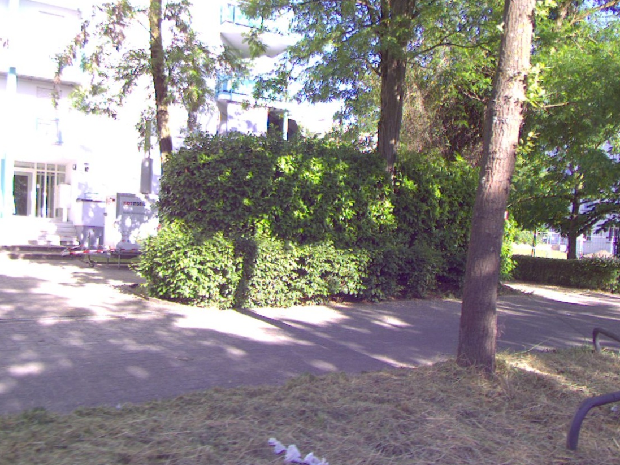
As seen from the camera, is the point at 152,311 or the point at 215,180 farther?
the point at 215,180

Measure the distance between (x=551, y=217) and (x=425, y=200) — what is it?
1614 centimetres

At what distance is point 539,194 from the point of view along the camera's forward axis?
2389 centimetres

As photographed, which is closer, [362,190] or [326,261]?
[326,261]

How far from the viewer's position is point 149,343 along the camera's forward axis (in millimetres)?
6267

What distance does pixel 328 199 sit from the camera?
1088 cm

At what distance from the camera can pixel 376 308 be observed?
32.4 ft

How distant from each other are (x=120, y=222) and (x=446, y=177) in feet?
29.0

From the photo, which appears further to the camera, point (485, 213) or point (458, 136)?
point (458, 136)

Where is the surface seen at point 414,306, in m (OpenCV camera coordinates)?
(1.89, 1.32, 10.51)

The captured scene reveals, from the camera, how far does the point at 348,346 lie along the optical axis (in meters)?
6.91

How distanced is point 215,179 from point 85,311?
3396 millimetres

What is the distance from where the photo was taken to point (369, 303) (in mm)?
10401

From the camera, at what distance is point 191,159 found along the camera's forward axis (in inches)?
410

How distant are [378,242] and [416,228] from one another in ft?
6.16

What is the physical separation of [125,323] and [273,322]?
2.08m

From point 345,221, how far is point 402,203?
186 centimetres

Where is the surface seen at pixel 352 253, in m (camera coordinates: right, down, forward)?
(0.77, 0.38, 10.63)

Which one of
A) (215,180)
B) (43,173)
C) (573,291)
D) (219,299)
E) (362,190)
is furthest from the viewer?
(43,173)

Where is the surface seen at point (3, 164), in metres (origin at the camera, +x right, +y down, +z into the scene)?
(-10.91, -2.34, 18.79)

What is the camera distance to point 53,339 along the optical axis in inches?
235

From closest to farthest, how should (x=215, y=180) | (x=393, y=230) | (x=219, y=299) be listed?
1. (x=219, y=299)
2. (x=215, y=180)
3. (x=393, y=230)

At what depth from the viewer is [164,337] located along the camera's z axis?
6.60m
